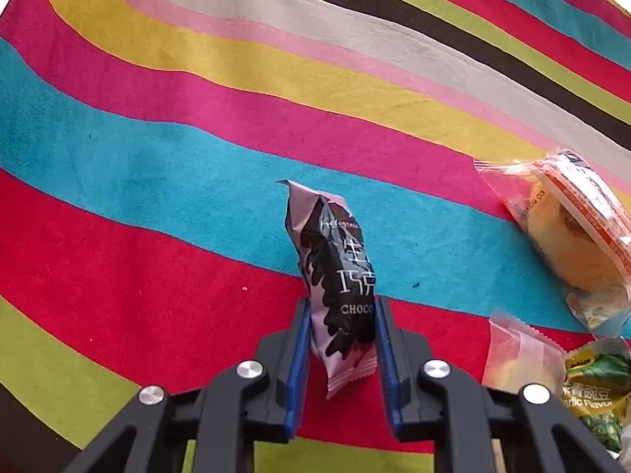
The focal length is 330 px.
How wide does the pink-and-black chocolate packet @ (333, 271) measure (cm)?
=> That'd be about 2.5 centimeters.
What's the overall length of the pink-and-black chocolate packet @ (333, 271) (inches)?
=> Looks like 3.0 inches.
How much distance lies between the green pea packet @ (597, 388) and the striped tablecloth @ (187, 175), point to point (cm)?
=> Somewhere around 22.5 centimeters.
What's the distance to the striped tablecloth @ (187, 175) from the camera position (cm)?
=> It's about 16.0 centimeters away.
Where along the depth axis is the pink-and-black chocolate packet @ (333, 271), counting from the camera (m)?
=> I'd estimate 0.112 meters.
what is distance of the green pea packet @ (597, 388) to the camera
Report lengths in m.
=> About 0.097 meters from the camera.
